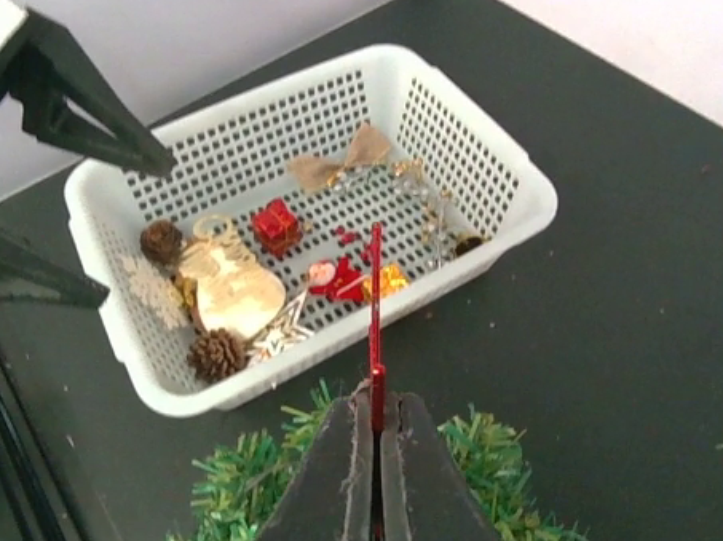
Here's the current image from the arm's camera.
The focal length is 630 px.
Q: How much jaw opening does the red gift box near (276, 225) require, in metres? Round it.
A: 0.04 metres
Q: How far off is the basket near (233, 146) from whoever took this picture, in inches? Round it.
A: 23 inches
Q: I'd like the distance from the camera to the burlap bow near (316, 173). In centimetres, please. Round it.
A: 63 centimetres
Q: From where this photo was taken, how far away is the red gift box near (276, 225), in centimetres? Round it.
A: 57 centimetres
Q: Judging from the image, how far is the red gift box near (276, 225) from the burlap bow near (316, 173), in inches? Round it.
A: 3 inches
